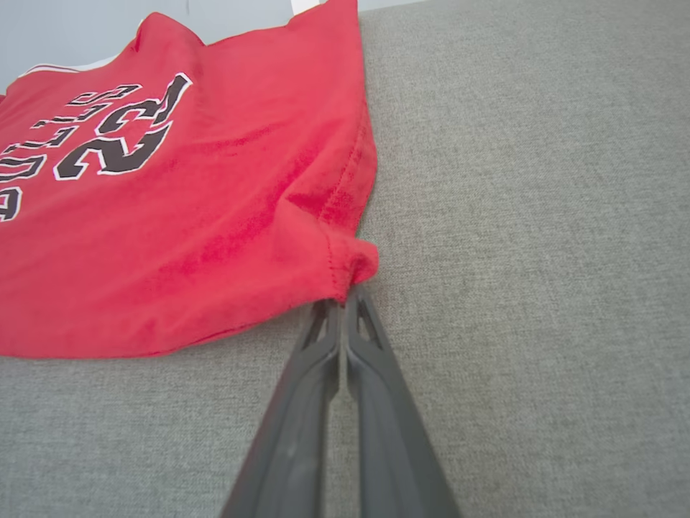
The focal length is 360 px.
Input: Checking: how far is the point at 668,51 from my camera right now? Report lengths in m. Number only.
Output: 0.202
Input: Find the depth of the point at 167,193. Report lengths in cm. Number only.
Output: 18.3
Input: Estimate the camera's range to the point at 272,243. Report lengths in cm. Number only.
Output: 15.0
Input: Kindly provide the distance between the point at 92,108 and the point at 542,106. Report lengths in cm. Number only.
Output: 30.4
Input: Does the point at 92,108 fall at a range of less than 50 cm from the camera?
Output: Yes.
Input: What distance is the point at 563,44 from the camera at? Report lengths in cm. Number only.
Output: 21.8
